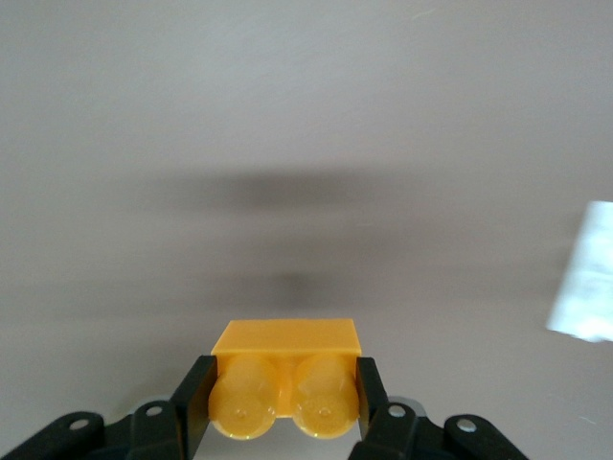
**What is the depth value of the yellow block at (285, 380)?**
15.5 centimeters

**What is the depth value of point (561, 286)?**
34.2 centimeters

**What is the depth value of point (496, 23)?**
27.0 centimeters

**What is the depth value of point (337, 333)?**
17.1 centimeters

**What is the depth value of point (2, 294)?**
30.5 centimeters

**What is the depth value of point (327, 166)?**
29.3 centimeters

